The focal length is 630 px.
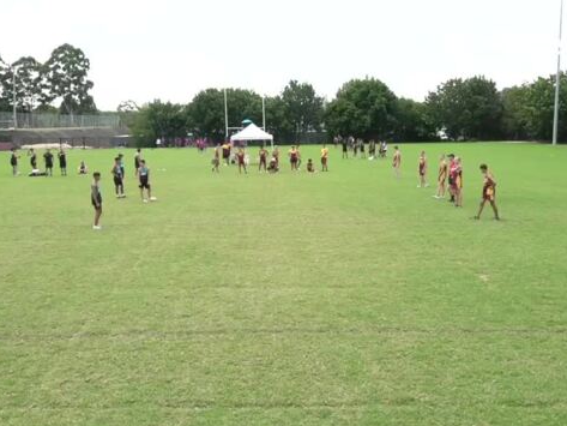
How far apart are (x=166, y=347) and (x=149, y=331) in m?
0.62

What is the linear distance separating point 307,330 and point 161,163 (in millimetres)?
36308

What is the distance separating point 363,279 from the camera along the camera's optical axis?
1005 centimetres

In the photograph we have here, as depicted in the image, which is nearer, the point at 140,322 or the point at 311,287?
the point at 140,322

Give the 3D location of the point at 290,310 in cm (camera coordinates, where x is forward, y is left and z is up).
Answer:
(838, -9, -130)

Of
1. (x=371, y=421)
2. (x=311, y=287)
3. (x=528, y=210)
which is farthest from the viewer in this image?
(x=528, y=210)

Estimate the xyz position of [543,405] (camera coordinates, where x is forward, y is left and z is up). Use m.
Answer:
(5.60, -2.27, -1.67)

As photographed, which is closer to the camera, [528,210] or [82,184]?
[528,210]

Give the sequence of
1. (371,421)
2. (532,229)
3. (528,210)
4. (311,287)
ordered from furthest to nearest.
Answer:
(528,210)
(532,229)
(311,287)
(371,421)

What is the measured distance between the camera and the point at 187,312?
8260mm

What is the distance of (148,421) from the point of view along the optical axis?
5.23m

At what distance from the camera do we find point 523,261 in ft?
37.2

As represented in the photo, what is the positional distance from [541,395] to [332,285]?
13.9 ft

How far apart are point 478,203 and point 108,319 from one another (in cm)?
1417

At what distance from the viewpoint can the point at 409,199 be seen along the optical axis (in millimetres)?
20429

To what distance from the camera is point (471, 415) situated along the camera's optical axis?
539 centimetres

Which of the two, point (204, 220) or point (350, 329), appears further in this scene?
point (204, 220)

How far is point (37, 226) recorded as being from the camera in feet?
51.3

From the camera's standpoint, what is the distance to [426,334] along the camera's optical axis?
739cm

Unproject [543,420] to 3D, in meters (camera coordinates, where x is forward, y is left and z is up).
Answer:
(5.32, -2.15, -1.72)

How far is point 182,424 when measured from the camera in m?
5.19

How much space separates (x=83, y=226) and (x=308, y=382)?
1095 cm

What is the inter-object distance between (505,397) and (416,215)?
11440 millimetres
